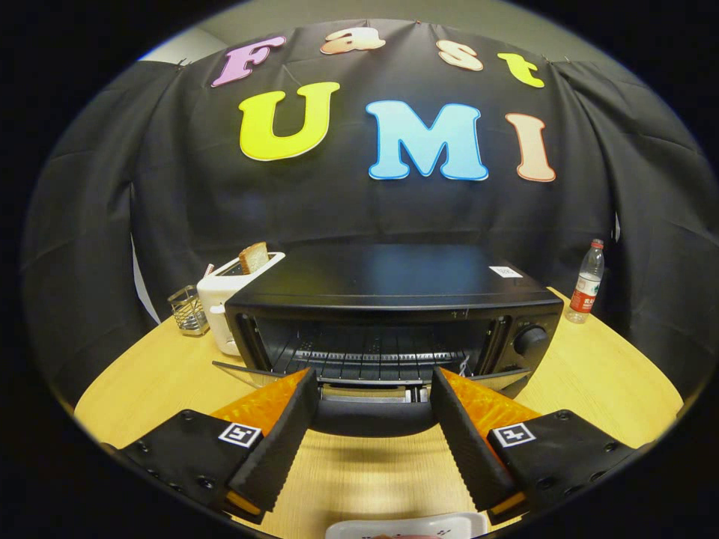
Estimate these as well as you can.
Question: How far are the black toaster oven at 392,314 and the surface at 284,324 from each other? (in cm)
Answer: roughly 17.6 centimeters

Question: Find the distance between the black toaster oven at 392,314 and the camera. (in cm)
Answer: roughly 18.7 centimeters

Question: Checking: how far is the smooth white plastic toaster at 224,292 from the surface at 236,211? (in cm)
Answer: roughly 41.7 centimeters

